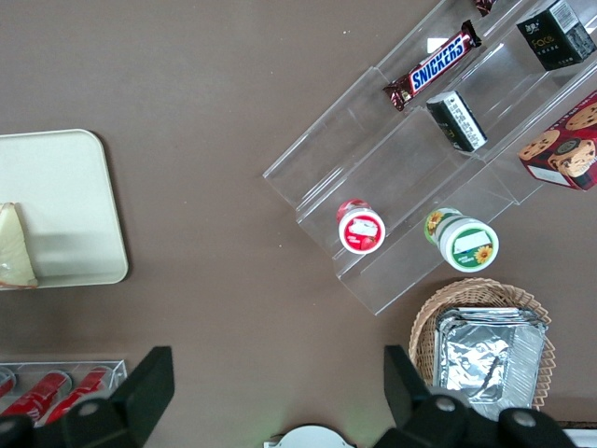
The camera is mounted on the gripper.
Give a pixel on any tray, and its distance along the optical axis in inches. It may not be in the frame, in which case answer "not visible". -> x=65, y=205, 24 in
